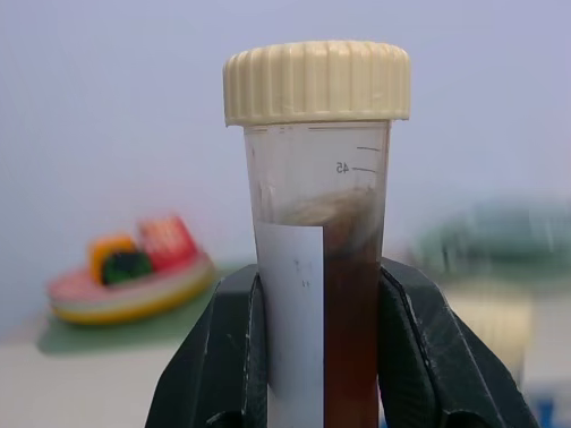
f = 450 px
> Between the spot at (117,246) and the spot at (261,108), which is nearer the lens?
spot at (261,108)
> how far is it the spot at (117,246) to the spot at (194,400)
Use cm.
54.2
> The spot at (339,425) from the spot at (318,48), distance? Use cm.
6.6
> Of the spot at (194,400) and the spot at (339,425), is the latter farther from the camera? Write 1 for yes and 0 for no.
1
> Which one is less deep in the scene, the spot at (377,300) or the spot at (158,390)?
spot at (158,390)
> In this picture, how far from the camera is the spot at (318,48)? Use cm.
7.0
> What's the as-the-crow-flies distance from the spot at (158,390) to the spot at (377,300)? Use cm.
4.2
